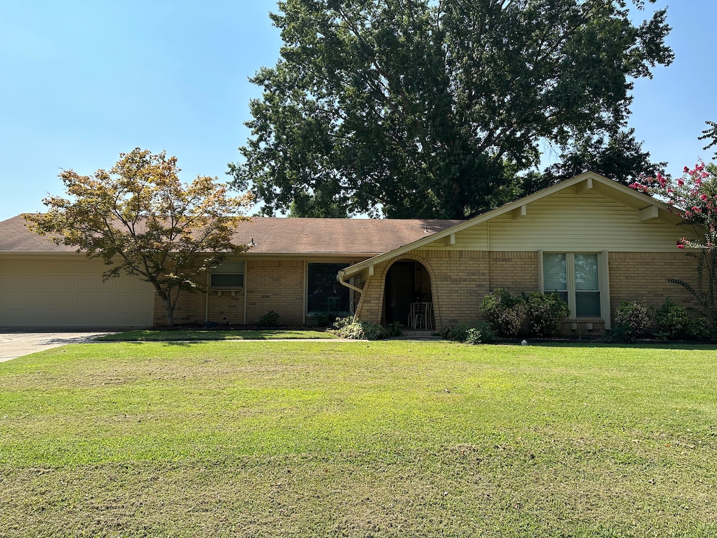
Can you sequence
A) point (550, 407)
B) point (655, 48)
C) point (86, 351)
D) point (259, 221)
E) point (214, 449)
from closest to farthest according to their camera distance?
point (214, 449) < point (550, 407) < point (86, 351) < point (259, 221) < point (655, 48)

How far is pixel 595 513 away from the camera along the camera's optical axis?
3.18 m

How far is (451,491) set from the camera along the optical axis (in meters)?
3.39

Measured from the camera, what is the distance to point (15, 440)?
13.3ft

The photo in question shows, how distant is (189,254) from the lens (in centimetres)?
1395

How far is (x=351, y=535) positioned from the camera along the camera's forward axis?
2932mm

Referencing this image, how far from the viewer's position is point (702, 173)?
11930mm

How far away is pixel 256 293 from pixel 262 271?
76 cm

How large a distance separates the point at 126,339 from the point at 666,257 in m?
14.4

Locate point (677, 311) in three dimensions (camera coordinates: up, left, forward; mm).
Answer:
(-1085, -8094, 11797)

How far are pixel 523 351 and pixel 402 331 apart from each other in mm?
4178

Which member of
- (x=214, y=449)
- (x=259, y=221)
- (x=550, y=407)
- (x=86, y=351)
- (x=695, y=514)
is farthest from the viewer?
(x=259, y=221)

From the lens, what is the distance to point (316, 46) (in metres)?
26.6

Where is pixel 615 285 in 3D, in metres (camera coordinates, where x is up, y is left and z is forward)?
(-0.46, -7.14, 12.93)

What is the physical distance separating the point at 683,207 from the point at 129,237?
49.6 feet

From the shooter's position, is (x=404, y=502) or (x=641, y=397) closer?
(x=404, y=502)

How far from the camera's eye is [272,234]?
56.0 feet

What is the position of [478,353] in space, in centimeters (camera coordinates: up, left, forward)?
(-164, -233, 901)

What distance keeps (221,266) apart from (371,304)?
19.4 ft

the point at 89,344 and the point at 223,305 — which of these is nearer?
the point at 89,344

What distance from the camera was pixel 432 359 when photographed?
8180mm

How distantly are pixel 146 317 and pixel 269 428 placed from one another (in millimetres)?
13024

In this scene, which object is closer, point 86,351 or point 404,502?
point 404,502
